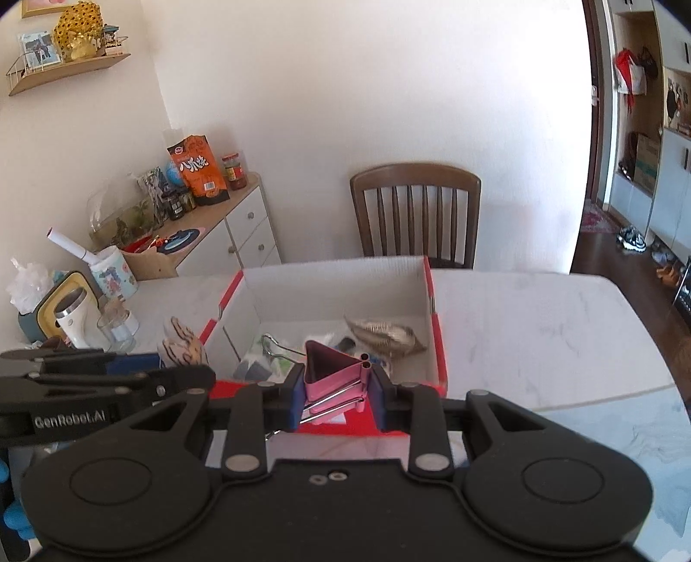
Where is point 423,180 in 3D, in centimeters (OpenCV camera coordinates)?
(29.1, -39.4, 102.9)

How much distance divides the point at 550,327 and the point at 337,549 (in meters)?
0.501

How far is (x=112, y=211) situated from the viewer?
779 millimetres

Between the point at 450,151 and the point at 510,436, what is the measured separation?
113.6cm

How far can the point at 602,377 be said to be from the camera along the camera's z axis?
0.326m

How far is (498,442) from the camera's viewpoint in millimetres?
60

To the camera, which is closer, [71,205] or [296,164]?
[71,205]

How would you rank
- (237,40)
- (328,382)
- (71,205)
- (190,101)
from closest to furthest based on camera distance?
1. (328,382)
2. (71,205)
3. (237,40)
4. (190,101)

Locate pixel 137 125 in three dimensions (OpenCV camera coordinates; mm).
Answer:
(-744, -629, 894)

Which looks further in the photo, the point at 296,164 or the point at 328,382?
the point at 296,164

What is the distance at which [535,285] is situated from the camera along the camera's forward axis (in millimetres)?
496

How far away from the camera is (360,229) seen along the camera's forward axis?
1.183 meters

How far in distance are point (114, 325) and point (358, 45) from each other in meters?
1.059

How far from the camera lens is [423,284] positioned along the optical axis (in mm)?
434

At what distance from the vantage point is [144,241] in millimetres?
859

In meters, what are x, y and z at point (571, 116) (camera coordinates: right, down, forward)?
(0.830, -0.641, 0.786)

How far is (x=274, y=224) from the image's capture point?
1315mm

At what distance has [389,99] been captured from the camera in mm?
926

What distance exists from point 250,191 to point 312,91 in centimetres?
43.0

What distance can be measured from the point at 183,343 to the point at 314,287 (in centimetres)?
31.5

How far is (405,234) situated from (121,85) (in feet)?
4.038

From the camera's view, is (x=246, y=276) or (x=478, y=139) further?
(x=478, y=139)

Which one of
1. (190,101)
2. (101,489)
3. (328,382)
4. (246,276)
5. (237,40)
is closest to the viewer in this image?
(101,489)
